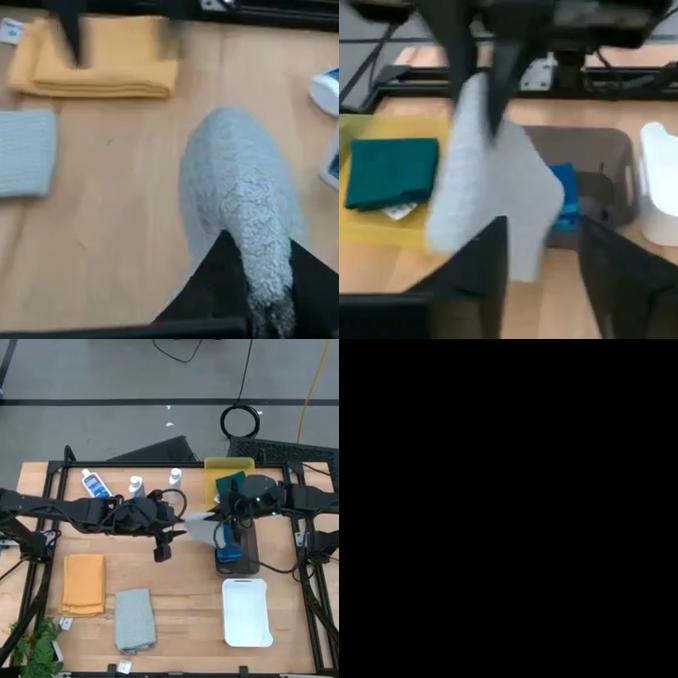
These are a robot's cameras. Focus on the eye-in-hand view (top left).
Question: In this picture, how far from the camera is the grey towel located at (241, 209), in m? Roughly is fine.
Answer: 0.09 m

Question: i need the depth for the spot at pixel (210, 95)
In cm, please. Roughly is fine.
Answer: 51 cm

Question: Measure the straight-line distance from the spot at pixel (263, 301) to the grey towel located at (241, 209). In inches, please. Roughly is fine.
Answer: 1 in

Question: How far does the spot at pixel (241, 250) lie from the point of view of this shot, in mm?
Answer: 87 mm

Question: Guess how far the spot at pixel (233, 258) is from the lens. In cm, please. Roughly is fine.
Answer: 8 cm

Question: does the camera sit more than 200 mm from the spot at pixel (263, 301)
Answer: No

